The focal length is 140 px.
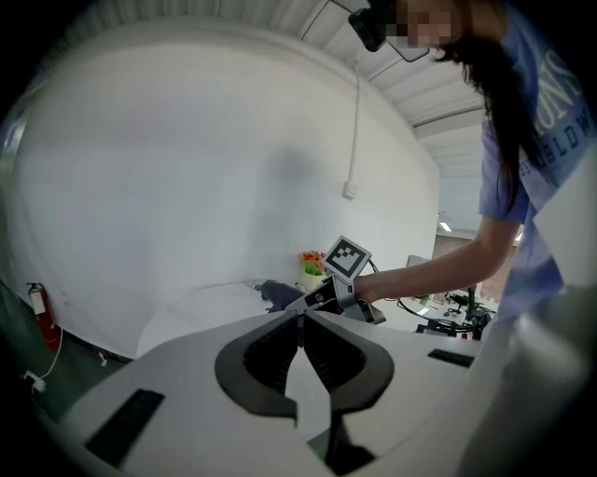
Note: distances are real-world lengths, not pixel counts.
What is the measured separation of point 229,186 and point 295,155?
359mm

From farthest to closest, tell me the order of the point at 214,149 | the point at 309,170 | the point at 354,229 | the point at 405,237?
the point at 405,237 → the point at 354,229 → the point at 309,170 → the point at 214,149

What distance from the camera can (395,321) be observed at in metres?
0.473

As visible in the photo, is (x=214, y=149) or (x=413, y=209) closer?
(x=214, y=149)

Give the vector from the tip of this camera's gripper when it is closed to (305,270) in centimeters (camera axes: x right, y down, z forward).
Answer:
(1.5, 9.4, 57.1)

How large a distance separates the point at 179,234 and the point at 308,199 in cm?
62.7

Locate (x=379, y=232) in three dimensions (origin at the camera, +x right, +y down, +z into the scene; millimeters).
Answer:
(598, -63, 999)

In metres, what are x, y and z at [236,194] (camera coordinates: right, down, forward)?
(-0.282, -0.205, 0.573)

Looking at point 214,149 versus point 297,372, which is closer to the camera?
point 297,372

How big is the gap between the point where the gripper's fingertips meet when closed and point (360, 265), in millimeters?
147

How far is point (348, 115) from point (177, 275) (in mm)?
1368

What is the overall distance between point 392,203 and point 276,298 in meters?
1.185

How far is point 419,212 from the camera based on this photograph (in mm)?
1298

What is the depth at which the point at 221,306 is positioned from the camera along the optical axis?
0.382m

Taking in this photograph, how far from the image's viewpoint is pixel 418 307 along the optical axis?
0.620 m

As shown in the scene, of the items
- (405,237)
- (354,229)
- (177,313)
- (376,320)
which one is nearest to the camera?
(376,320)

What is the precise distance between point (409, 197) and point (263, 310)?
1.543 meters

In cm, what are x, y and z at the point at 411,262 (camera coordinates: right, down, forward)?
(115.4, 22.5, 124.3)

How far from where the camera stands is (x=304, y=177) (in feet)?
2.276

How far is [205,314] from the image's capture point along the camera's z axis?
326 mm

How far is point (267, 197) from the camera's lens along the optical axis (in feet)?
2.070

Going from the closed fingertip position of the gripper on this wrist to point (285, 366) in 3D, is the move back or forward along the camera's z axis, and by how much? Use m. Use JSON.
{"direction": "back", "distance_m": 0.026}

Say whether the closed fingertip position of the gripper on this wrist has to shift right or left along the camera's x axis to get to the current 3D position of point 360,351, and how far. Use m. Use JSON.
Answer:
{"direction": "right", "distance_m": 0.021}

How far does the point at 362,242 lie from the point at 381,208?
33.3 cm

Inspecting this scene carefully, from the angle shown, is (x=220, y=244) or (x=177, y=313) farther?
(x=220, y=244)

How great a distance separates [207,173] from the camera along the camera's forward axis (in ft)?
1.664

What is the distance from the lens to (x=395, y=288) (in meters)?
0.215
